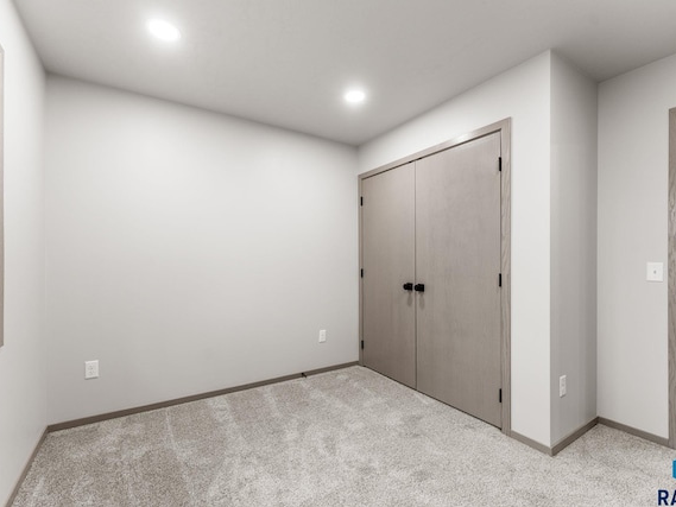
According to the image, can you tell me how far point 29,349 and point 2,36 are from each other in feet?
5.25

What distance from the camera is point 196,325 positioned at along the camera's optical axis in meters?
2.74

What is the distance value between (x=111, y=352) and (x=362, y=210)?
261 cm

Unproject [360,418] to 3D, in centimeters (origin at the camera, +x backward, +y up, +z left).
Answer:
(-246, -122, -16)

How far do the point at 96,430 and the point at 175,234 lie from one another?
146 centimetres

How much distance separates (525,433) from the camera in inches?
84.3

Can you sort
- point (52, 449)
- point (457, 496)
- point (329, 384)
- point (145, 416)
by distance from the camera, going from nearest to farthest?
point (457, 496) → point (52, 449) → point (145, 416) → point (329, 384)

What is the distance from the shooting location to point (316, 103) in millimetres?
2748

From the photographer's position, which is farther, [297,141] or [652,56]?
[297,141]

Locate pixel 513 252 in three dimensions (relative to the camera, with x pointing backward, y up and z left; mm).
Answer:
(-2229, 9, -1158)

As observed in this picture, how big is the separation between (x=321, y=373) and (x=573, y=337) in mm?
2195

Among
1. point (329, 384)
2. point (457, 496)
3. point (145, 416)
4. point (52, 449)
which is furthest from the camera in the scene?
point (329, 384)

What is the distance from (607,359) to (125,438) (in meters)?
3.32

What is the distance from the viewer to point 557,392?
6.84ft

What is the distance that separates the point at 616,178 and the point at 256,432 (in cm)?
301

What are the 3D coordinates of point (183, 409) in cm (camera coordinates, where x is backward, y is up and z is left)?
(-257, -122, 121)

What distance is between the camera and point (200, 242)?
276 centimetres

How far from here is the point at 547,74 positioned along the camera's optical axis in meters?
2.05

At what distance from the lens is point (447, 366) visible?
270cm

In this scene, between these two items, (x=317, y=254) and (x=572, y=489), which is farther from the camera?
(x=317, y=254)

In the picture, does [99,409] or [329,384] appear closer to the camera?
[99,409]

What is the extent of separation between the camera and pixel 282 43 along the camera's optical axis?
1.96m

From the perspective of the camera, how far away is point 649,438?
2173 mm
